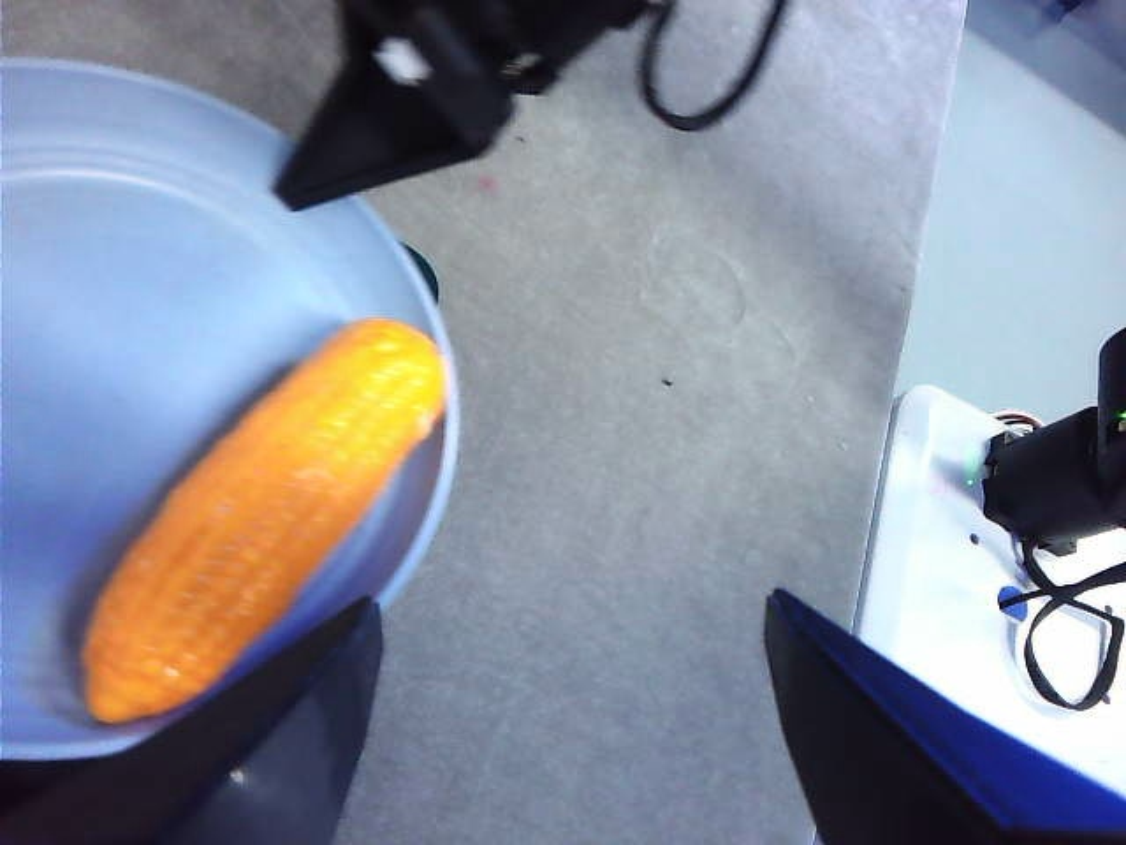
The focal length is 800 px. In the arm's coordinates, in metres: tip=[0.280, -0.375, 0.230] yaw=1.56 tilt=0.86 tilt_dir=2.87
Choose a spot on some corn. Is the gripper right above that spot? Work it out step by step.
Corn: at (264, 511)
Where the gripper would land: (421, 739)
Offset right in the image ~ -0.060 m
Offset up in the image ~ 0.054 m
Image right, in the arm's axes = (cos(yaw), sin(yaw)) = (cos(1.56), sin(1.56)) = (0.011, 1.000)
Image up, in the arm's axes = (-sin(yaw), cos(yaw)) = (-1.000, 0.011)
Move = offset right * image right + offset up * image up = -0.060 * (0.011, 1.000) + 0.054 * (-1.000, 0.011) = (-0.055, -0.059) m
New position = tip + move = (0.280, -0.375) + (-0.055, -0.059) = (0.225, -0.434) m
Length of the move = sqrt((-0.055)**2 + (-0.059)**2) = 0.081 m
Lined up (within 0.02 m)? 0.081 >= 0.02, so no
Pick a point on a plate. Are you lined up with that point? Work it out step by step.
Plate: at (104, 263)
Where the gripper would land: (421, 739)
Offset right in the image ~ -0.126 m
Offset up in the image ~ 0.143 m
Image right, in the arm's axes = (cos(yaw), sin(yaw)) = (cos(1.56), sin(1.56)) = (0.011, 1.000)
Image up, in the arm's axes = (-sin(yaw), cos(yaw)) = (-1.000, 0.011)
Move = offset right * image right + offset up * image up = -0.126 * (0.011, 1.000) + 0.143 * (-1.000, 0.011) = (-0.144, -0.124) m
New position = tip + move = (0.280, -0.375) + (-0.144, -0.124) = (0.136, -0.499) m
Length of the move = sqrt((-0.144)**2 + (-0.124)**2) = 0.190 m
Lined up (within 0.02 m)? 0.190 >= 0.02, so no
